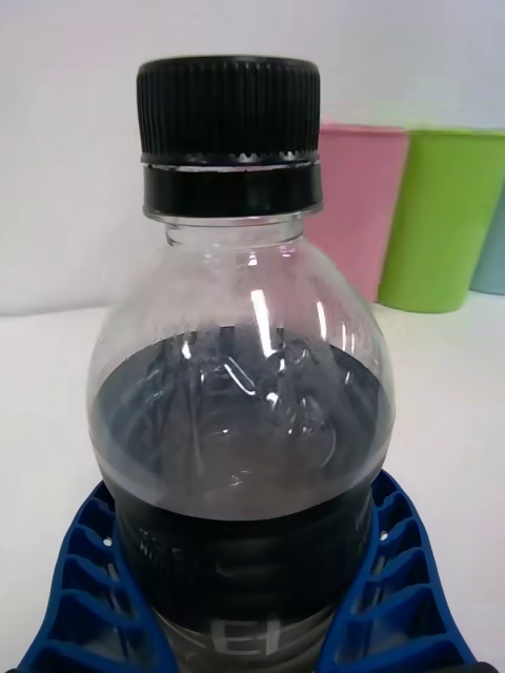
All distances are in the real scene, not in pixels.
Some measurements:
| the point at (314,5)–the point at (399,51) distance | 13.5 cm |
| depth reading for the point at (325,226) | 43.7 cm |
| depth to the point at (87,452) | 31.1 cm |
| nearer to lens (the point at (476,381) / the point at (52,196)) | The point at (476,381) |
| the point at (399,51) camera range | 53.4 cm |
